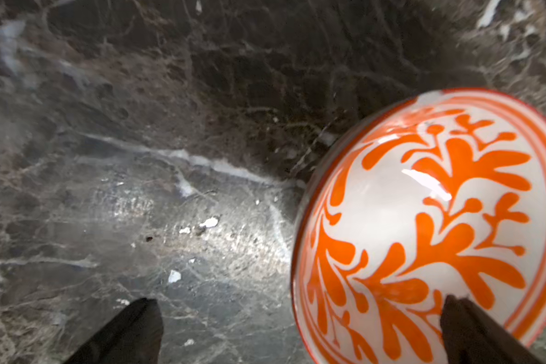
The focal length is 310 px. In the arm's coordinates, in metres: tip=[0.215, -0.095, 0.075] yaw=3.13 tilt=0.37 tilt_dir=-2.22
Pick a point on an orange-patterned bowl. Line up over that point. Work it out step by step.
Orange-patterned bowl: at (441, 204)
Where the gripper would land: (297, 302)
Gap right in the image ≈ 0.082 m
Gap up in the image ≈ 0.009 m
Image right, in the arm's axes = (cos(yaw), sin(yaw)) = (cos(3.13), sin(3.13)) = (-1.000, 0.012)
Image up, in the arm's axes = (-sin(yaw), cos(yaw)) = (-0.012, -1.000)
Move = gap right * image right + gap up * image up = 0.082 * (-1.000, 0.012) + 0.009 * (-0.012, -1.000) = (-0.082, -0.008) m
Target = tip + move = (0.215, -0.095) + (-0.082, -0.008) = (0.133, -0.103) m
Distance to move = sqrt((-0.082)^2 + (-0.008)^2) = 0.082 m
Lined up before the move (within 0.02 m)? 0.082 >= 0.02, so no
